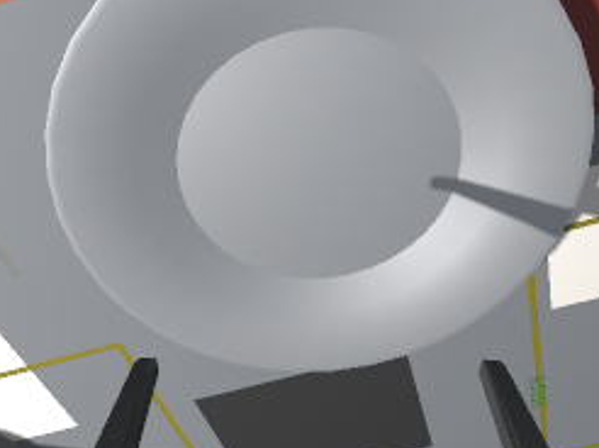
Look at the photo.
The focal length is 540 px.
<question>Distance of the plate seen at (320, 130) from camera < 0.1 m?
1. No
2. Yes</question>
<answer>1</answer>
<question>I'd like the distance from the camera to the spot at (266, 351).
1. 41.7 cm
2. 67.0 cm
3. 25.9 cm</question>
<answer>3</answer>
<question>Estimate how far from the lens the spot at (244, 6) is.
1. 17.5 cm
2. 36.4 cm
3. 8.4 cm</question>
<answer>1</answer>
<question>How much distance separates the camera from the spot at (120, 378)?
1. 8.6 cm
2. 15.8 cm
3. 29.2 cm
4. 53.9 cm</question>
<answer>3</answer>
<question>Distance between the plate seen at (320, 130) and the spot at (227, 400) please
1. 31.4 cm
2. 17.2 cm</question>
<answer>2</answer>
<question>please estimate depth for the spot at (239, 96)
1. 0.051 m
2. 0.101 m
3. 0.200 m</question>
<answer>3</answer>
